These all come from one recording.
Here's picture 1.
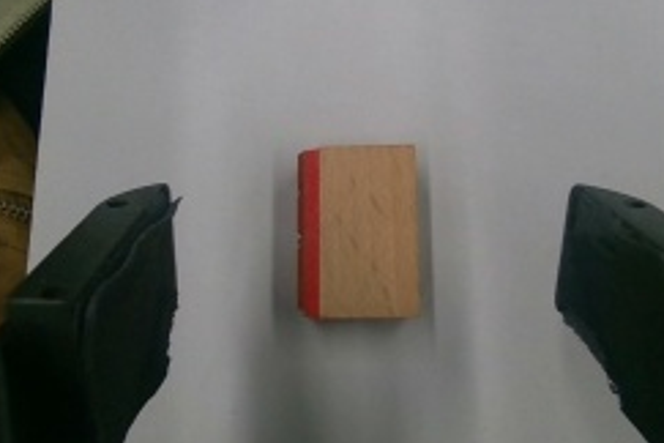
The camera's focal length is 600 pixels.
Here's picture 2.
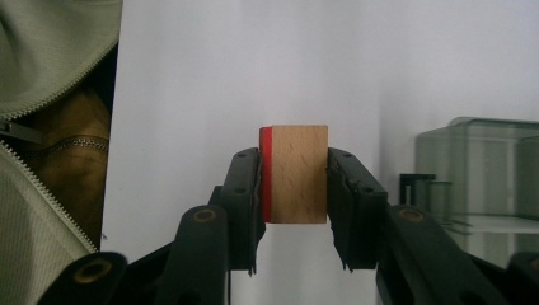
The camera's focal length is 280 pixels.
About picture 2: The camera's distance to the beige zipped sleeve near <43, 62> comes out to 19.0 cm.
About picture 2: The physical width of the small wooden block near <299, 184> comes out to 2.0 cm.
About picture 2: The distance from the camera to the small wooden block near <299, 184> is 8.4 cm.
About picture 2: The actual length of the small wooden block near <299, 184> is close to 2.9 cm.
